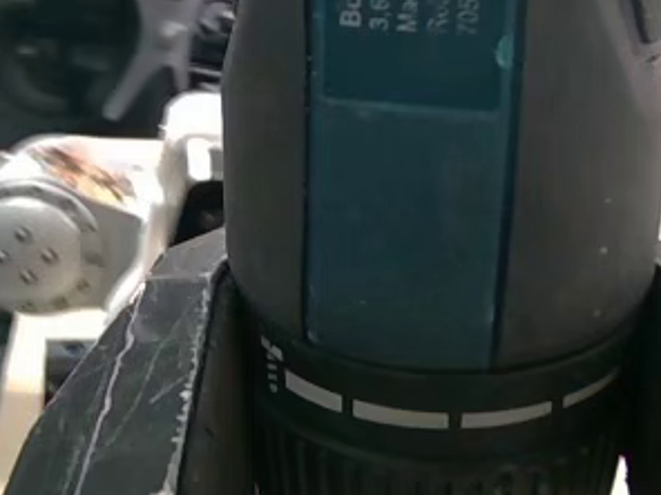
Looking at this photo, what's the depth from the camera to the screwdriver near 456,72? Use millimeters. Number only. 61
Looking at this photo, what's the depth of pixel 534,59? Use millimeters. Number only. 60
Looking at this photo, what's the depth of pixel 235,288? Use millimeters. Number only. 80
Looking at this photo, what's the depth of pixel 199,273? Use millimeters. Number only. 81
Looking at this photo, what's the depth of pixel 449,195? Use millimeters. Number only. 64
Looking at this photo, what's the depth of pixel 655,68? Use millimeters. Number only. 65
